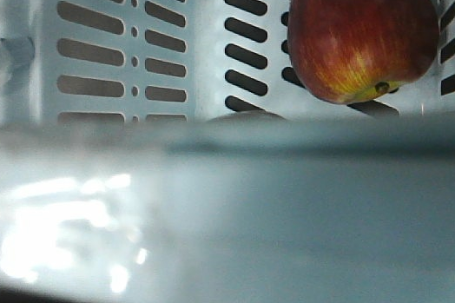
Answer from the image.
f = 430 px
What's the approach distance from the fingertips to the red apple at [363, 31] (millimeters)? That'd be 109 mm.
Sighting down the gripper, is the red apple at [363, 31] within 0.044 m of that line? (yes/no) No
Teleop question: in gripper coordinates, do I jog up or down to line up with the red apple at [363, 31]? Move the gripper up.
